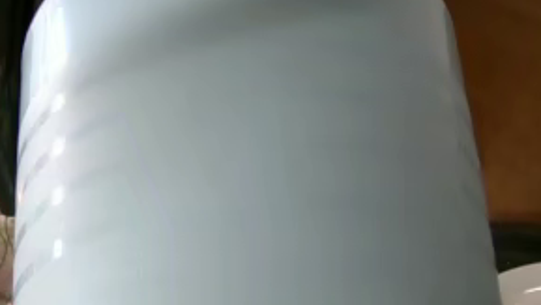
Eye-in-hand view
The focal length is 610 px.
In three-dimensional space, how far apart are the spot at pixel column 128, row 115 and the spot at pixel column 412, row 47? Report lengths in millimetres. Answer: About 37 millimetres, straight-line.
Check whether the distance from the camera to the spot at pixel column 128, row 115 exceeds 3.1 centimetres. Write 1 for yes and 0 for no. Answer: 1
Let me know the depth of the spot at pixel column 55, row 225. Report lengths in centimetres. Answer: 7.1 centimetres or so.
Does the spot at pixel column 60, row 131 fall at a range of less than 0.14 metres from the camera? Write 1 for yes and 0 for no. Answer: 1
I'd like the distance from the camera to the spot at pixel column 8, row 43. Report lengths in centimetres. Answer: Depth: 10.5 centimetres.
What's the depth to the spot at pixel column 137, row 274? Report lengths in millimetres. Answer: 64 millimetres from the camera.
